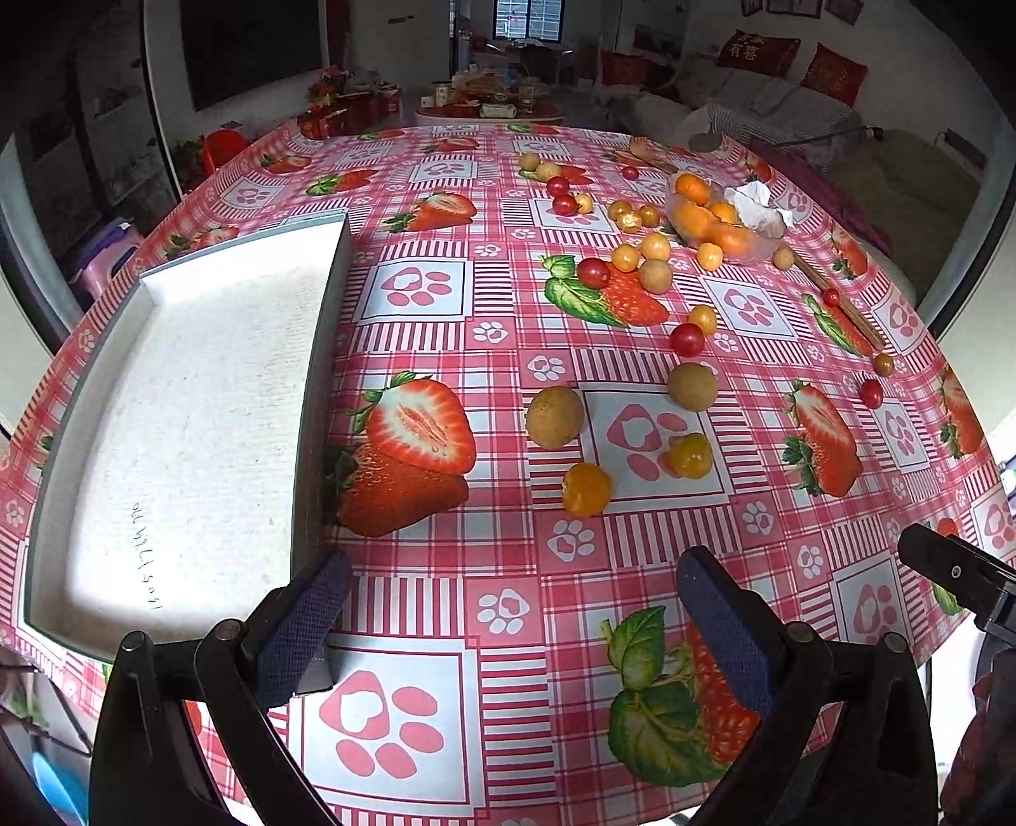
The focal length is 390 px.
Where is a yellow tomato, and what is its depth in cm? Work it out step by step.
Pixel: (587, 488)
Edges: (587, 463), (587, 516)
Size in pixels = 516 - 463 = 53 px
Physical size ≈ 2.1 cm
Distance from the camera = focal length · physical size / size in pixels = 390 · 2.1 / 53 = 15.5 cm
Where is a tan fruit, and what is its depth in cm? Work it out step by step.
Pixel: (555, 417)
Edges: (540, 446), (569, 388)
Size in pixels = √((569 - 540)² + (446 - 388)²) = 65 px
Physical size ≈ 2.9 cm
Distance from the camera = focal length · physical size / size in pixels = 390 · 2.9 / 65 = 17.4 cm
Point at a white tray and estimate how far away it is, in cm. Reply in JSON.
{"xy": [178, 506], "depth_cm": 14.2}
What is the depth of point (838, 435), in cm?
19.6
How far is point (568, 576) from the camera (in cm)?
14.9
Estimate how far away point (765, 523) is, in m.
0.163
